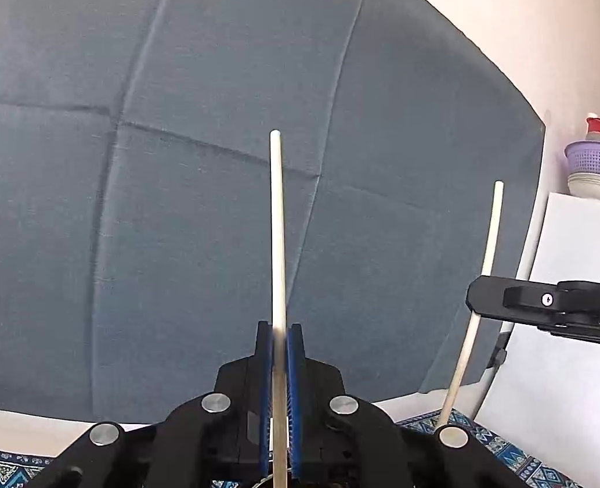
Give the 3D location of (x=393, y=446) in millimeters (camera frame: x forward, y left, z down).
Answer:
(64, -20, 42)

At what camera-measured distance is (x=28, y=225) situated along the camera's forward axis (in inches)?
9.31

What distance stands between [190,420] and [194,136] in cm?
27.2

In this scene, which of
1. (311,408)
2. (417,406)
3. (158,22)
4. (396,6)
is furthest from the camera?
(417,406)

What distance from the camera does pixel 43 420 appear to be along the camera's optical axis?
27.2 cm

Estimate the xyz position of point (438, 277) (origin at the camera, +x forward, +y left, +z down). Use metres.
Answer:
(0.523, -0.214, 0.051)

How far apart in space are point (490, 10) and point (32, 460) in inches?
35.59

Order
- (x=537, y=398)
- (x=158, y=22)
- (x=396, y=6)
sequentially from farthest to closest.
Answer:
(x=537, y=398)
(x=396, y=6)
(x=158, y=22)

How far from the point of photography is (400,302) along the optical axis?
0.487 metres

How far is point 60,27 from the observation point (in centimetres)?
20.9

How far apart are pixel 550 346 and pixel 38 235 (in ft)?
3.057

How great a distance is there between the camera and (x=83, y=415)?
297 mm

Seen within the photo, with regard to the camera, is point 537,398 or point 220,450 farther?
point 537,398

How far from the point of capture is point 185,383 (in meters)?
0.348

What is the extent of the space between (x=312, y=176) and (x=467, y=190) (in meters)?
0.298

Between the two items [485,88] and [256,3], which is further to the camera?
[485,88]

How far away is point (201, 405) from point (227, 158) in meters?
0.271

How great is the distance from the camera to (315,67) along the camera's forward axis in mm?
342

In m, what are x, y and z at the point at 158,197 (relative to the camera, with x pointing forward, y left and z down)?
(0.292, 0.122, -0.041)

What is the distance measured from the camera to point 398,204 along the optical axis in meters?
0.443

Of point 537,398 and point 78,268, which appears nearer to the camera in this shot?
point 78,268

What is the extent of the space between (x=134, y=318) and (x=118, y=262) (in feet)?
0.187

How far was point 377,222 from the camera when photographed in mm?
429
